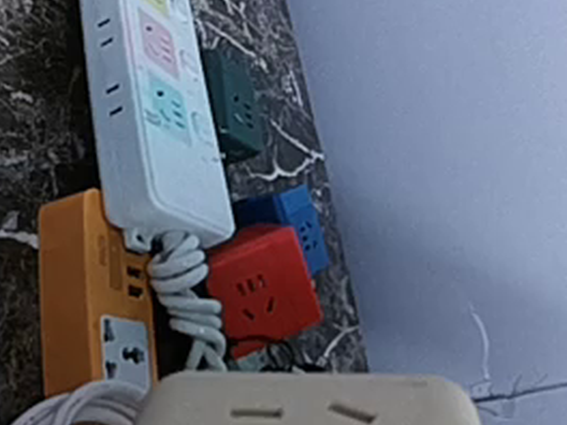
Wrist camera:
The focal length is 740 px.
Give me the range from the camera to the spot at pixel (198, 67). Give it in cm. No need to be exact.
The depth is 42 cm.
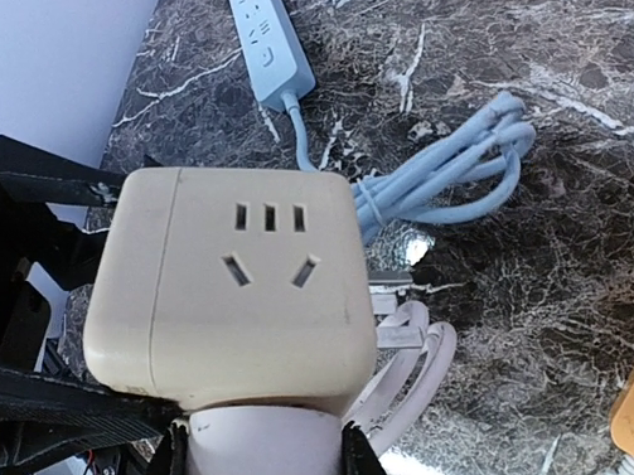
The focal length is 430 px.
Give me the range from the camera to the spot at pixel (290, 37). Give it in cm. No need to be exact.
The depth is 32 cm.
